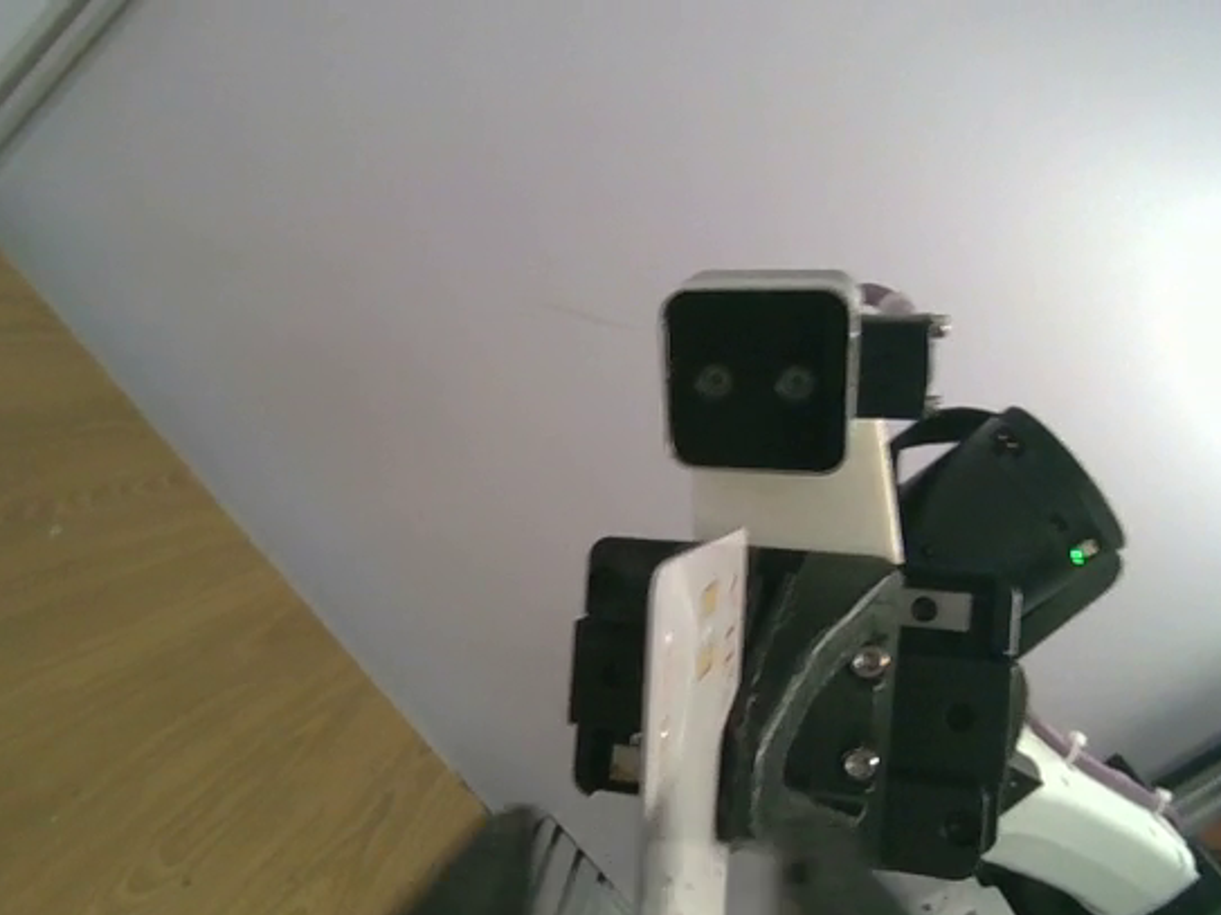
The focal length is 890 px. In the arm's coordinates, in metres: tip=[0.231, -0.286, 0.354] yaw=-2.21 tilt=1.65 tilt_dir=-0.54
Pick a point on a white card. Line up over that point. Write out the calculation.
White card: pixel (695, 608)
Where the gripper would land: (651, 865)
Gap right in the image: about -0.013 m (measured in the arm's xy plane; from this camera angle, the point appears right of the landing spot)
Gap up in the image: about 0.021 m
Image right, in the arm's axes = (cos(yaw), sin(yaw)) = (cos(-2.21), sin(-2.21)) = (-0.597, -0.803)
Image up, in the arm's axes = (-sin(yaw), cos(yaw)) = (0.803, -0.597)
Move = gap right * image right + gap up * image up = -0.013 * (-0.597, -0.803) + 0.021 * (0.803, -0.597) = (0.025, -0.002) m
New position = tip + move = (0.231, -0.286) + (0.025, -0.002) = (0.256, -0.288) m
Length of the move = sqrt(0.025^2 + (-0.002)^2) = 0.025 m
Lined up before the move (within 0.02 m)? 0.025 >= 0.02, so no
